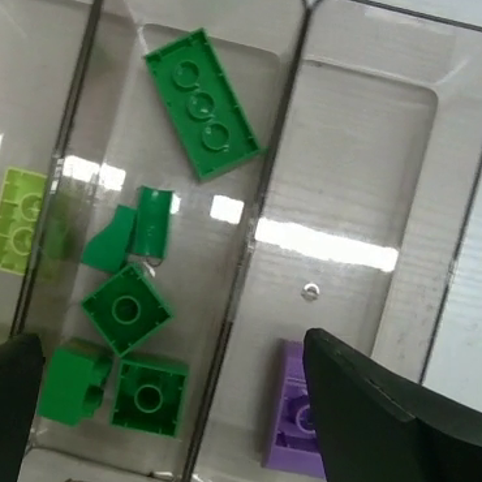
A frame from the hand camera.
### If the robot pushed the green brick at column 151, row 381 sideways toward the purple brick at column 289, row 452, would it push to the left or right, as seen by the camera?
right

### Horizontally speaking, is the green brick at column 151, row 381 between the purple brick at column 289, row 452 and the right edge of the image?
no

